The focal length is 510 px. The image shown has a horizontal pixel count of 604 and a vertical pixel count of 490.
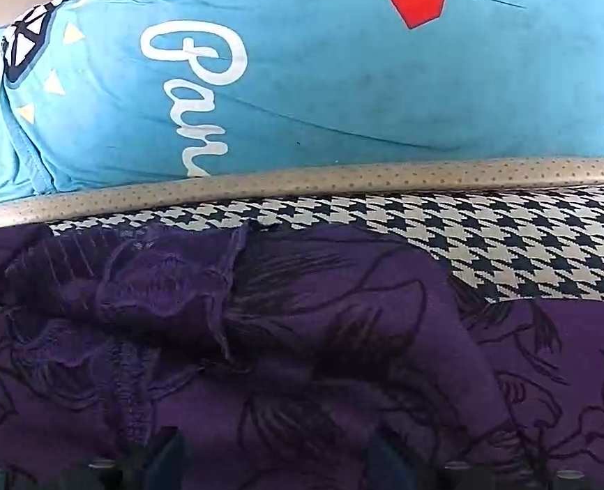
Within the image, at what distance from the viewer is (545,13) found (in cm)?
34.8

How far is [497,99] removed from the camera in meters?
0.371

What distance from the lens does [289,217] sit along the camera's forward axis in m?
0.352

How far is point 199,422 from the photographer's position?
0.184 metres

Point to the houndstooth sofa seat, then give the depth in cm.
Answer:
(586, 246), 29.5 cm

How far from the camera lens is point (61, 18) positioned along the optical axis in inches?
15.14

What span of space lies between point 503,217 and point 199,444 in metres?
0.248

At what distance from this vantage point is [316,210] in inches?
14.11

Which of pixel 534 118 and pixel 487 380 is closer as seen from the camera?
pixel 487 380

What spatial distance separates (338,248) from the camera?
0.630 feet

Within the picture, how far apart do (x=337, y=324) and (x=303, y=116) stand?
25.0 centimetres

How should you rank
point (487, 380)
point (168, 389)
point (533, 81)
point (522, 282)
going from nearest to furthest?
point (487, 380) → point (168, 389) → point (522, 282) → point (533, 81)

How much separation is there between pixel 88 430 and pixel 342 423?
0.339 feet

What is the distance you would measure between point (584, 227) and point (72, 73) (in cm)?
40.5

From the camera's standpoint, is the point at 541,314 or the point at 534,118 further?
the point at 534,118

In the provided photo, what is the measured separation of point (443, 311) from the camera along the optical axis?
0.540 feet

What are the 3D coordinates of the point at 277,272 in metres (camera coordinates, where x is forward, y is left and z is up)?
(0.191, 0.009, -0.010)

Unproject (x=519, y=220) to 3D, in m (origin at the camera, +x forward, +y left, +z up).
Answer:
(0.325, -0.144, 0.019)
